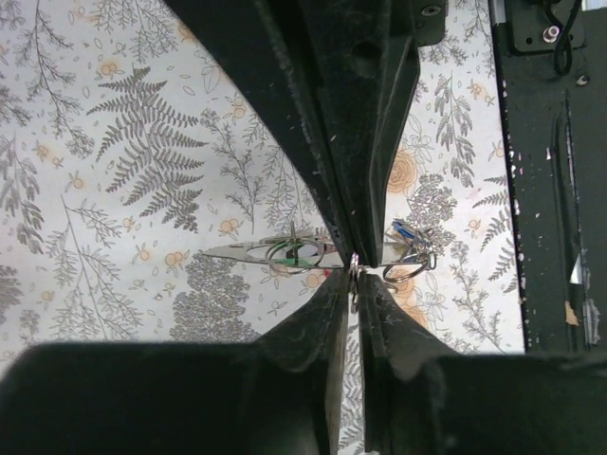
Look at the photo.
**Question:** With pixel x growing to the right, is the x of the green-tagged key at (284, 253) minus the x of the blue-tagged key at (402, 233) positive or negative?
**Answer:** Negative.

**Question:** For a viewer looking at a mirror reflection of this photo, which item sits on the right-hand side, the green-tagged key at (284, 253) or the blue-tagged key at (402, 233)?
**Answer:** The green-tagged key.

